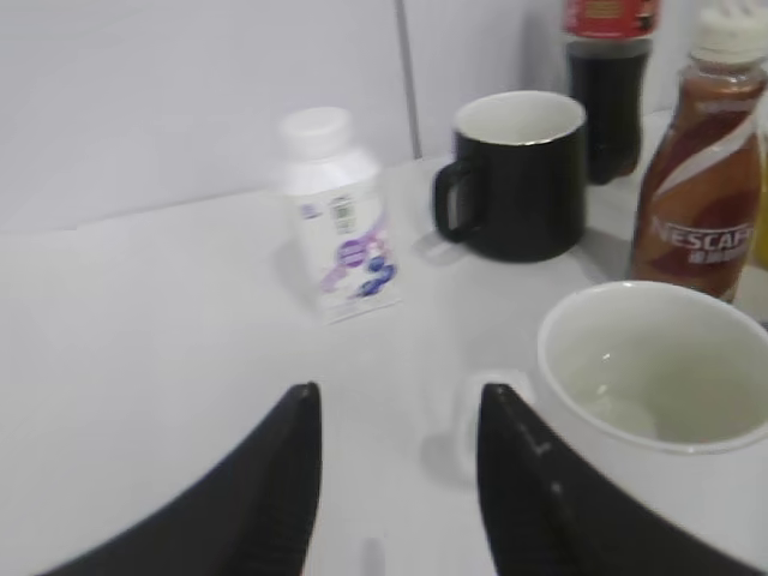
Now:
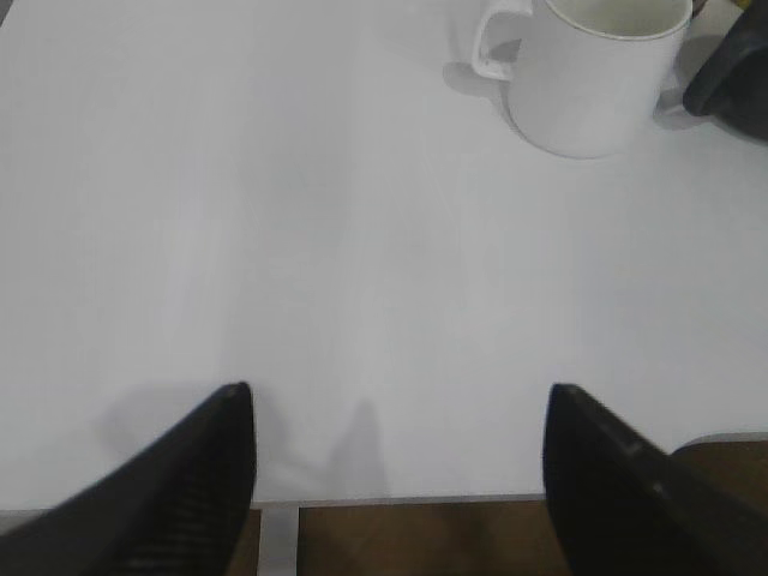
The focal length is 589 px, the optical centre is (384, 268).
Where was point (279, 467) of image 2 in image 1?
out of view
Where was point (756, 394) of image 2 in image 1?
out of view
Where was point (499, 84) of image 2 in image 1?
hidden
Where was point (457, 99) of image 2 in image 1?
[448, 507]
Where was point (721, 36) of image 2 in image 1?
out of view
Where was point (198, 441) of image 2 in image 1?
on the gripper
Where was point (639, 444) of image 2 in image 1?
on the gripper
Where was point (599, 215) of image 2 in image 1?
out of view
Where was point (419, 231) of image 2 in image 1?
out of view
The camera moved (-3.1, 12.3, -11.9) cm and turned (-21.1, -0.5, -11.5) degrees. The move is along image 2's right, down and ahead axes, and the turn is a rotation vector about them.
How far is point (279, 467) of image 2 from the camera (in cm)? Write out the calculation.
Same point in image 1: out of view, so can't triangulate
Estimated depth ≈ 26.9 cm
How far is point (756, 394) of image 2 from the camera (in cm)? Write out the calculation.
Same point in image 1: out of view, so can't triangulate
Estimated depth ≈ 28.8 cm
